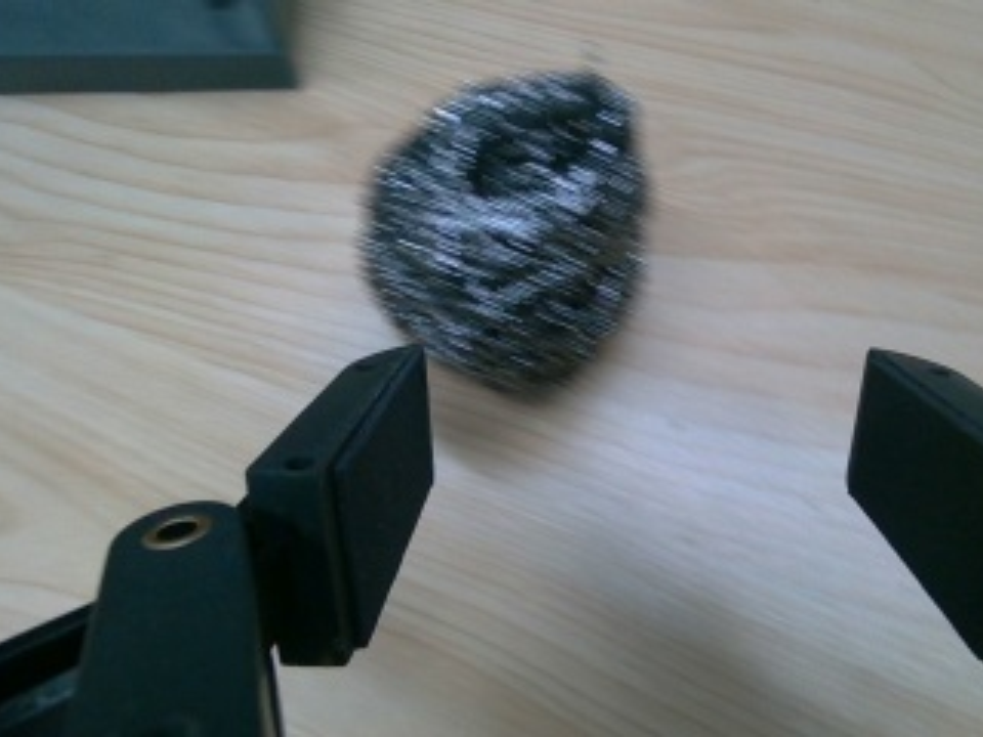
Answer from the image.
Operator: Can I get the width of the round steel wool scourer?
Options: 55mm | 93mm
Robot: 55mm
